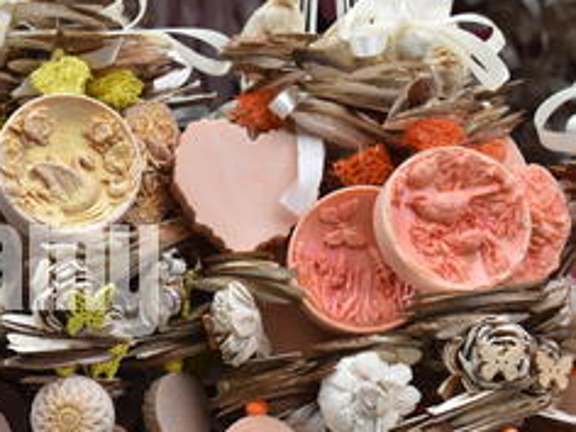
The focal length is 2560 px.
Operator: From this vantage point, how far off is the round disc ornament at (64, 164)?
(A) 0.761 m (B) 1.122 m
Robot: (B) 1.122 m
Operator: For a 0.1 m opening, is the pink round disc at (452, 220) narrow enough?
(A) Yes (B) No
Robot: (A) Yes
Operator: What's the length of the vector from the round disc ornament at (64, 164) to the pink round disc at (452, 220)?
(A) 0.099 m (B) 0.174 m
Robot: (B) 0.174 m
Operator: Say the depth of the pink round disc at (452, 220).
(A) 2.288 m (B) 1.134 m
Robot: (B) 1.134 m
